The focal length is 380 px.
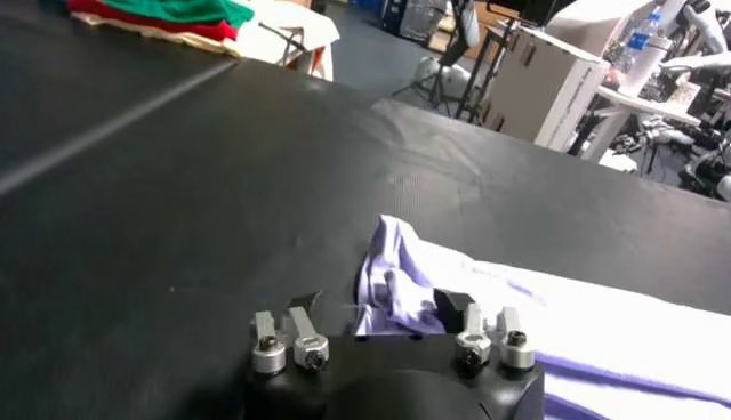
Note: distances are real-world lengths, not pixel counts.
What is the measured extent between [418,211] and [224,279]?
185 mm

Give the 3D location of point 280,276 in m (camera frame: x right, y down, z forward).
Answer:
(-0.055, 0.042, 0.242)

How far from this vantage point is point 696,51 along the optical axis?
7.690 ft

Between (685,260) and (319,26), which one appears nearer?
(685,260)

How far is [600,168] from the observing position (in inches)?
23.20

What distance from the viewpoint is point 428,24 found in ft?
18.282

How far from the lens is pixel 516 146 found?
1.839 feet

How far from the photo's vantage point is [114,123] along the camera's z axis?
33.7cm

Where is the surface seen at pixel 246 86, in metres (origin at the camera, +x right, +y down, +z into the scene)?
(-0.155, -0.161, 0.483)

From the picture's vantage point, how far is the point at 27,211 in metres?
0.232

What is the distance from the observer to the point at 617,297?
0.961 feet

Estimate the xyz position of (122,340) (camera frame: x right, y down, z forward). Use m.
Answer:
(-0.118, 0.063, 0.180)

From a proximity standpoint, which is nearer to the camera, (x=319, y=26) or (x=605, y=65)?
(x=319, y=26)

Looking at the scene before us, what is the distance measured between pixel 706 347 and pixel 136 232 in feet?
1.332

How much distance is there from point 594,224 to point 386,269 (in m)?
0.299

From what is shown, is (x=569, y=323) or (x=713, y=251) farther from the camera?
(x=713, y=251)

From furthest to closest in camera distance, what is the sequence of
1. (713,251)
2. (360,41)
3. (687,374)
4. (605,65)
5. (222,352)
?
(360,41) > (605,65) > (713,251) > (687,374) > (222,352)

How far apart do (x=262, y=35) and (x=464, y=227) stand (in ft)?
1.896

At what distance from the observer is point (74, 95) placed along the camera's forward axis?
36.0 centimetres

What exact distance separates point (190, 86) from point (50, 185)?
230mm

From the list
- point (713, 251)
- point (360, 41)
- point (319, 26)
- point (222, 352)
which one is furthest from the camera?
point (360, 41)

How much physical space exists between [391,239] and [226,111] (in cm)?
25.9

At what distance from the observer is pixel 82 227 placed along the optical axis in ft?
0.764
